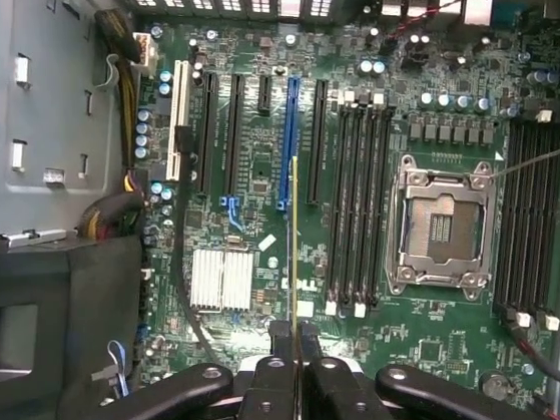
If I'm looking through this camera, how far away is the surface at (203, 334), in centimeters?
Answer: 29.4 centimeters
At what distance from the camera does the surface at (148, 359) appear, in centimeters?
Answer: 29.6 centimeters
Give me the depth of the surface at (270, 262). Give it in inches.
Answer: 11.5 inches
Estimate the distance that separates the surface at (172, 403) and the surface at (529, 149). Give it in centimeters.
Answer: 29.8 centimeters
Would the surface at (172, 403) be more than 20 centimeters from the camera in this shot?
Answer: no
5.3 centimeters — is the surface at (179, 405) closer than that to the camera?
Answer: no
